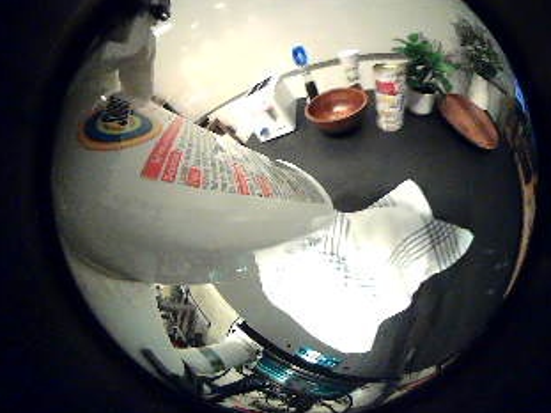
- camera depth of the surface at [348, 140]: 12.1 inches
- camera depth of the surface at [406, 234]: 5.9 inches
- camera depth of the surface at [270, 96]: 13.0 inches
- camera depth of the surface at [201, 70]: 22.4 inches
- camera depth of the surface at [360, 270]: 6.6 inches
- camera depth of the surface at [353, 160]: 11.2 inches
